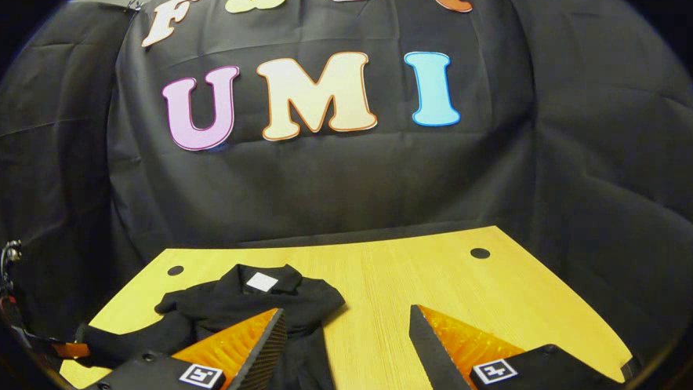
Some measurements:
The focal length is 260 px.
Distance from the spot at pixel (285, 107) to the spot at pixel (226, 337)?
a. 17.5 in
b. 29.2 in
b. 29.2 in
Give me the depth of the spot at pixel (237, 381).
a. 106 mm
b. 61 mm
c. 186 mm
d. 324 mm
b. 61 mm
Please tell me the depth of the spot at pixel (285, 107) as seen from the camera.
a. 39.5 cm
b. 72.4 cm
b. 72.4 cm
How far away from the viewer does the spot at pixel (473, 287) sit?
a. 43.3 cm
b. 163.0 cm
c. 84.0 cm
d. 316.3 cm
a. 43.3 cm
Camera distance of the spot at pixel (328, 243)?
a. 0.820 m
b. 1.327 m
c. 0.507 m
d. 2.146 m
a. 0.820 m
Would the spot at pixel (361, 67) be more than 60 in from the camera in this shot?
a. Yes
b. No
b. No
